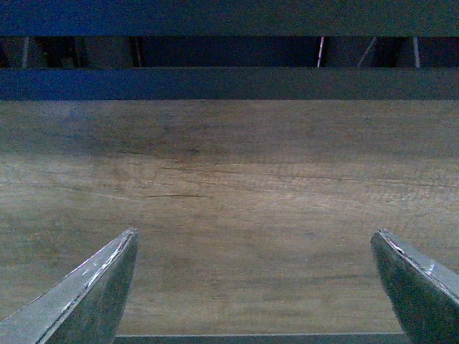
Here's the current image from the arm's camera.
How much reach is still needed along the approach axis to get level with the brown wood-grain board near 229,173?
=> That'd be 19.2 cm.
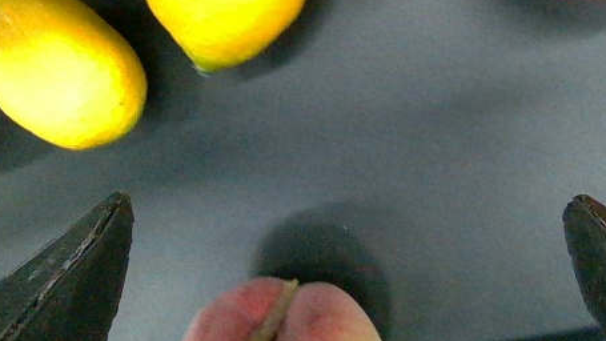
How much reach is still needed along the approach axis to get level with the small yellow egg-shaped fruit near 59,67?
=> That'd be 10.4 cm.
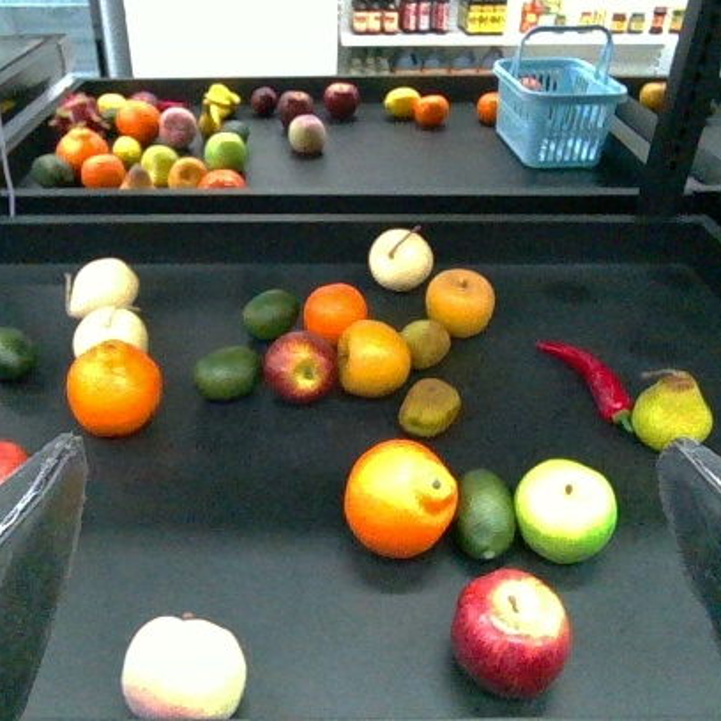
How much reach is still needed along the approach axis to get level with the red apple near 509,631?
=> That'd be 22.1 cm.
